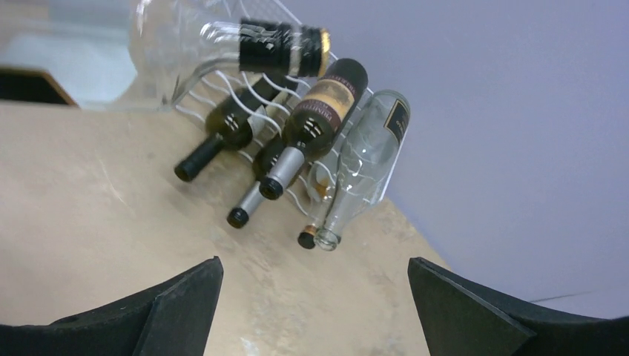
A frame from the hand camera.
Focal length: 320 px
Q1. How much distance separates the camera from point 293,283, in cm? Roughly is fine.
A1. The camera is 49 cm from point 293,283.

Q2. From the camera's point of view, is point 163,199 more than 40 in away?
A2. No.

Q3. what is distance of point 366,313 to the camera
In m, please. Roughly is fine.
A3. 0.54 m from the camera.

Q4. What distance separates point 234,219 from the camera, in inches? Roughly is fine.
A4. The camera is 17 in from point 234,219.

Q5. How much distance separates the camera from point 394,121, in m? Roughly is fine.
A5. Roughly 0.49 m.

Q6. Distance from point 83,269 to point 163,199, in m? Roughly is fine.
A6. Looks like 0.12 m.

